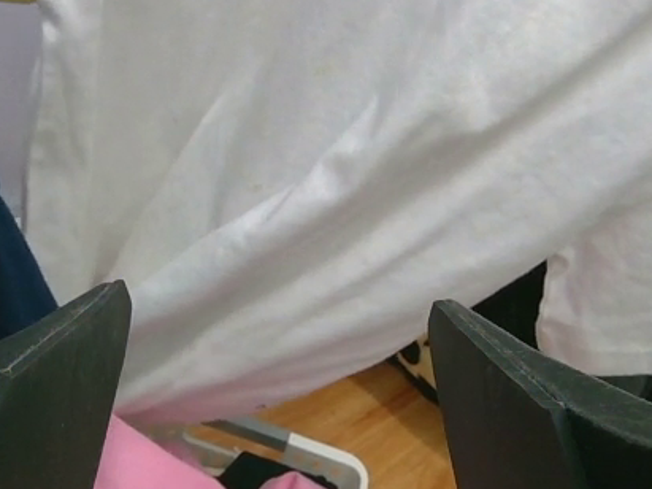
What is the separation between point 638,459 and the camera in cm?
6.5

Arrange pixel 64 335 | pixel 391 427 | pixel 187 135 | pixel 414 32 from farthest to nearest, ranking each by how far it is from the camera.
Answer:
pixel 391 427 → pixel 187 135 → pixel 414 32 → pixel 64 335

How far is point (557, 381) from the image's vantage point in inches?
3.74

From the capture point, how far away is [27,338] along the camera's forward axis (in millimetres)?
103

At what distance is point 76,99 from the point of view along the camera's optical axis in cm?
25.9

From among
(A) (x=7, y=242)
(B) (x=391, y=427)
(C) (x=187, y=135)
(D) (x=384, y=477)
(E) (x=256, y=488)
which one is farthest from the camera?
(B) (x=391, y=427)

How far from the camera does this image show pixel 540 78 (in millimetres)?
262

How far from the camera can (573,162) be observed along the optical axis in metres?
0.275

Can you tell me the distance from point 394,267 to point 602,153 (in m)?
0.102

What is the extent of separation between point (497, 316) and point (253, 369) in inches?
12.25

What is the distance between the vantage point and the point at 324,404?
0.628 meters

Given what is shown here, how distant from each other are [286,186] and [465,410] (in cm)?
17.5

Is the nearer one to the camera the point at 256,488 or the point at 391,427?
the point at 256,488

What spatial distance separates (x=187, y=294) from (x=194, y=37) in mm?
117

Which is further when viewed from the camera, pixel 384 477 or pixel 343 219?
pixel 384 477

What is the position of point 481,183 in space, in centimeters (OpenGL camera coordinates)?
(7.0, 2.8, -28.8)

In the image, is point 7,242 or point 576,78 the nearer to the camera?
point 7,242

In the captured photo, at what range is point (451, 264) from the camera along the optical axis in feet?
0.982

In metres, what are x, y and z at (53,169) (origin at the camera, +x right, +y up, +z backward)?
(-0.124, 0.034, -0.272)

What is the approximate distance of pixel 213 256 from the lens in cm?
28.5

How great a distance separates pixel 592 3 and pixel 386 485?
45.5 cm

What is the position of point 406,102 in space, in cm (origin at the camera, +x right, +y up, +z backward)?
(3.4, 6.0, -26.2)

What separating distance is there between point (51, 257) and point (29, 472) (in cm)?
21.1
